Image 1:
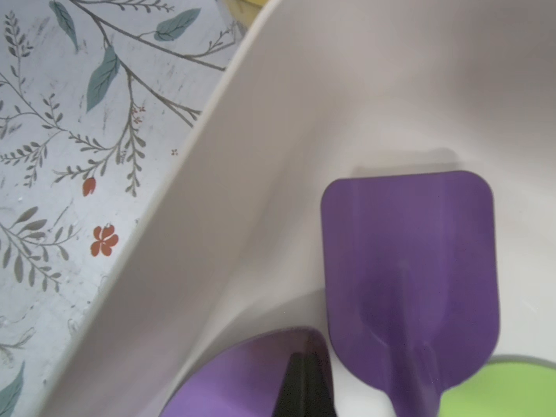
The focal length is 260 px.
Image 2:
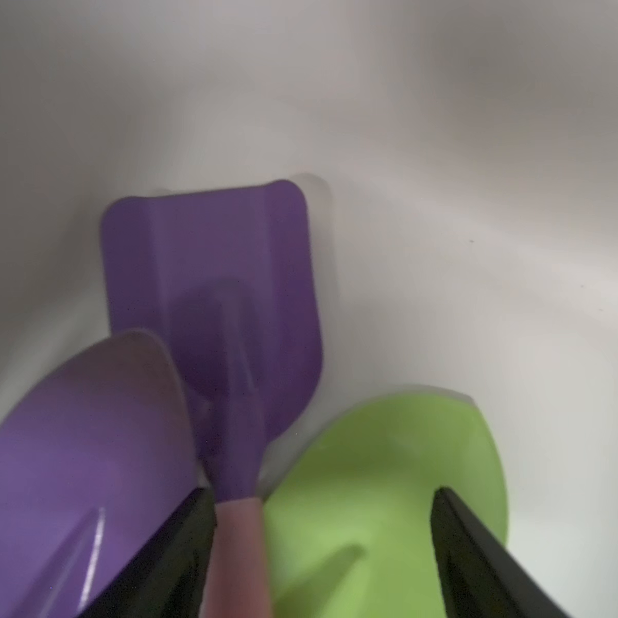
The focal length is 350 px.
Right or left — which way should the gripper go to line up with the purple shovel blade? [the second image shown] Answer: Left.
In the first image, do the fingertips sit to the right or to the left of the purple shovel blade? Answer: Left.
